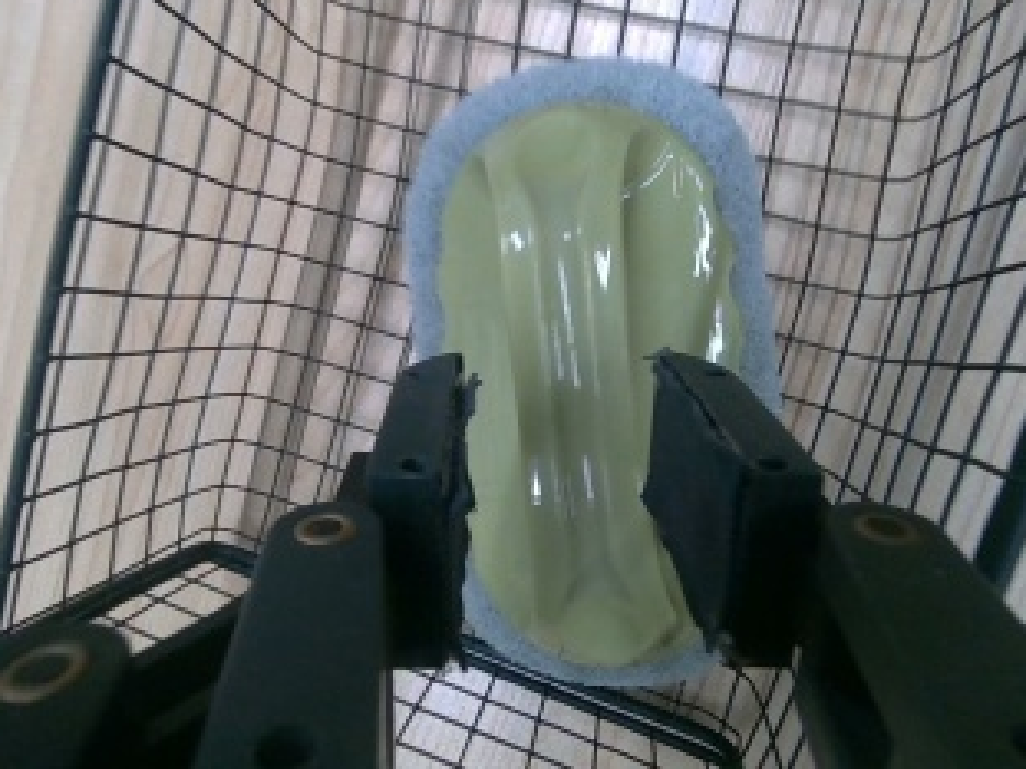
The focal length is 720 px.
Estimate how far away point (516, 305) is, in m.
0.133
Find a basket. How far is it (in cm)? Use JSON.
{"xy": [935, 100], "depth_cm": 15.6}
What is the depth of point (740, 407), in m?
0.087
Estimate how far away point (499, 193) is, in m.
0.138
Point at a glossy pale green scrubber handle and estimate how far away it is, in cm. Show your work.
Location: (588, 245)
Edge pixels: (567, 106), (630, 660)
Apparent span = √((630 - 567)² + (660 - 106)²) = 558 px
Real span ≈ 10.8 cm
Depth = focal length · real span / apparent span = 720 · 10.8 / 558 = 13.9 cm
